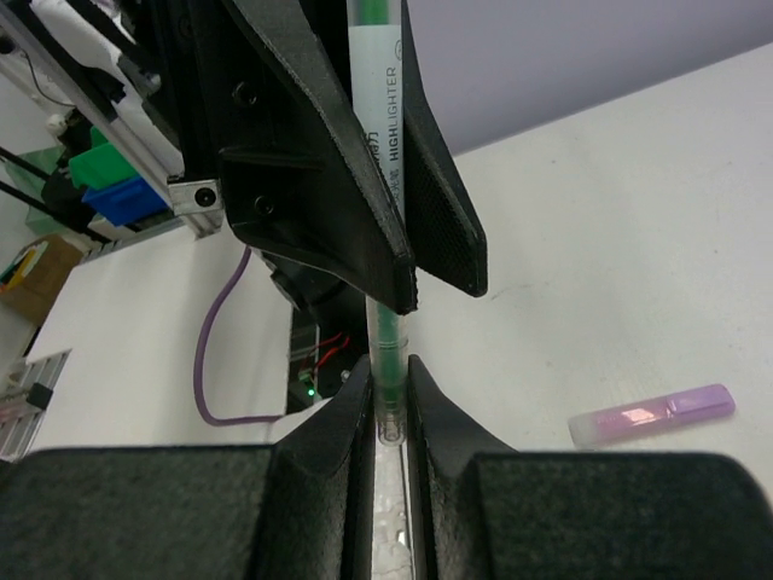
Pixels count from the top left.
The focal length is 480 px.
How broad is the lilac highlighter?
1.0 in
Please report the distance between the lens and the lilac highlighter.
14.2 in
